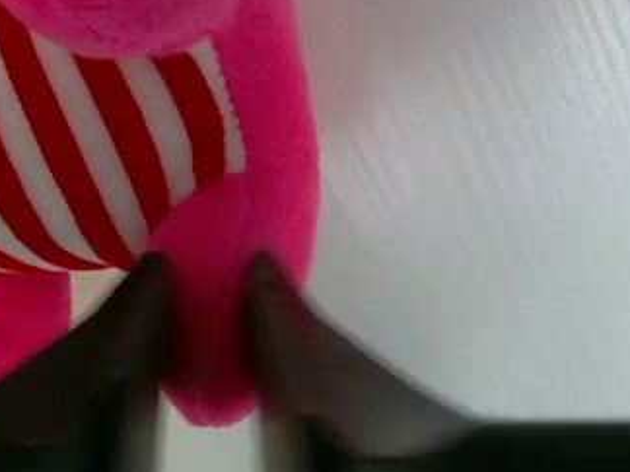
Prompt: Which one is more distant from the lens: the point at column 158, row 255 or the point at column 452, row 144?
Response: The point at column 452, row 144

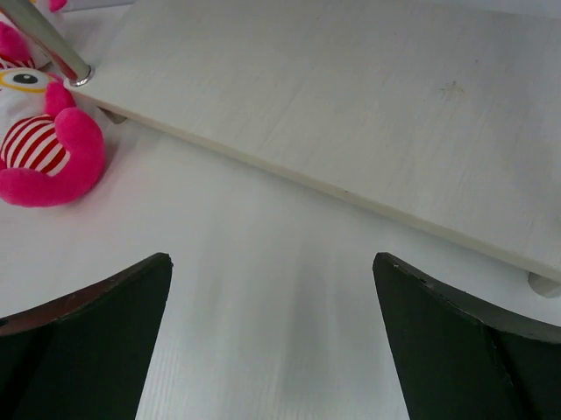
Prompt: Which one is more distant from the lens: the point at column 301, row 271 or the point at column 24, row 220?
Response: The point at column 24, row 220

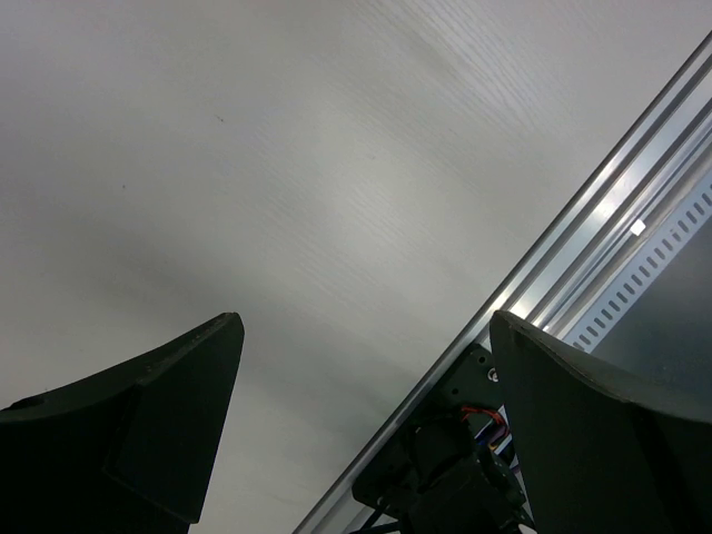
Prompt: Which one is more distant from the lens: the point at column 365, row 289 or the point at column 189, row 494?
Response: The point at column 365, row 289

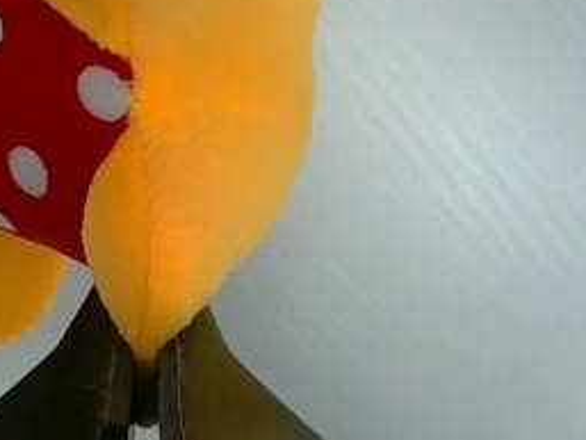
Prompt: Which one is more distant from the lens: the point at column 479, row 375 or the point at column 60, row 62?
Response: The point at column 479, row 375

